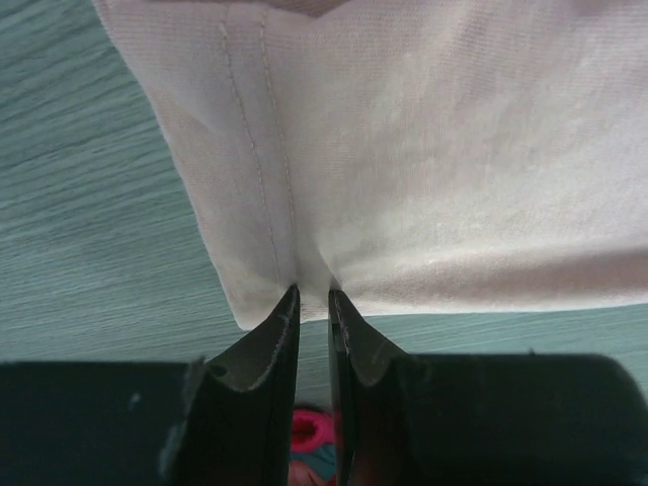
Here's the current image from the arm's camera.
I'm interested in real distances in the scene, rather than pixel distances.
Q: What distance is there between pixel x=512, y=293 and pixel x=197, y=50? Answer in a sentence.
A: Taking depth into account, pixel x=512, y=293 and pixel x=197, y=50 are 13.9cm apart.
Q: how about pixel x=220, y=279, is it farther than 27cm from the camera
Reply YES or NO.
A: NO
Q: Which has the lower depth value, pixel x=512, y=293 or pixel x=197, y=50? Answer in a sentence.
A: Looking at pixel x=512, y=293 and pixel x=197, y=50, the camera sits closer to pixel x=197, y=50.
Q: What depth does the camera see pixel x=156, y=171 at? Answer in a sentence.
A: From the viewpoint of this photo, pixel x=156, y=171 is 11.3cm away.
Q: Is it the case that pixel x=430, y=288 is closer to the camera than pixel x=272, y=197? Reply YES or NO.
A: NO
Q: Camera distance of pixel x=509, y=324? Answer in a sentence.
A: The distance from the camera to pixel x=509, y=324 comes out to 17.7cm.
